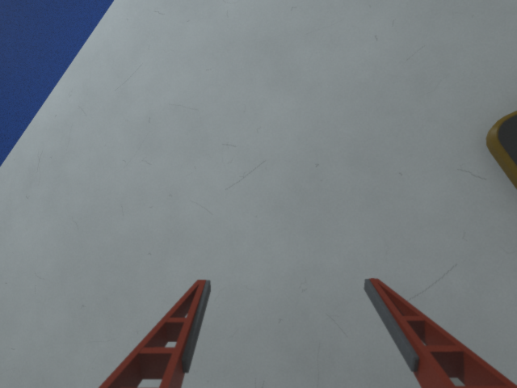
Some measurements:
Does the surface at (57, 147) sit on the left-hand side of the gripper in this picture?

Yes.

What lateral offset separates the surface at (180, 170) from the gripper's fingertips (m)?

Left: 0.057 meters.

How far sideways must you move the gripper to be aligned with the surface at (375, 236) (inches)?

Right: 1.6 inches.

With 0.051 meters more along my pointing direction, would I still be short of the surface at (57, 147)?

Yes.

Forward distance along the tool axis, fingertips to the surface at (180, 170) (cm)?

6.8 centimeters.

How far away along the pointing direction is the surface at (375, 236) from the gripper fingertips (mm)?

20 millimeters.

